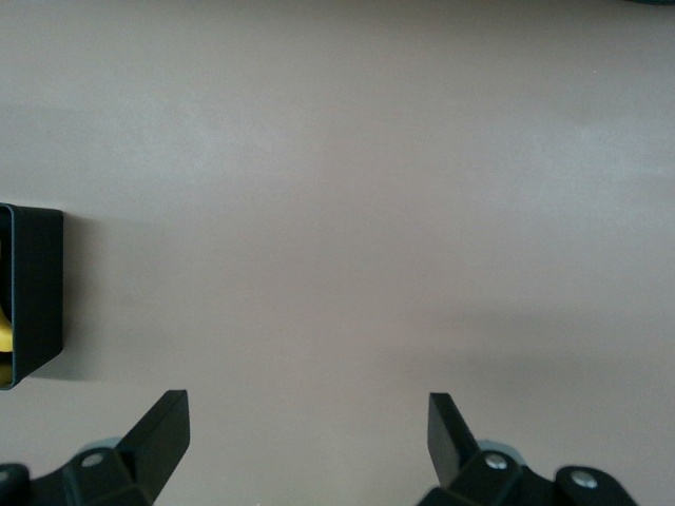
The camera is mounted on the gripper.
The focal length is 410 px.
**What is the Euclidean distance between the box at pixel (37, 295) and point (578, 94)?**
78.3 cm

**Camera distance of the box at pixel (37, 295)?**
53.2 cm

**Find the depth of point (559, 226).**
58.4 cm

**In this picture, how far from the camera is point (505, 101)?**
56.8 cm

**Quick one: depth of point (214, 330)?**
60.8 cm

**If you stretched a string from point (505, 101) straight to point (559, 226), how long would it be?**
19.3 cm

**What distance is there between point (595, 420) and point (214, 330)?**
59.0 cm

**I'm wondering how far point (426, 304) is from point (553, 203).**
23.1 cm

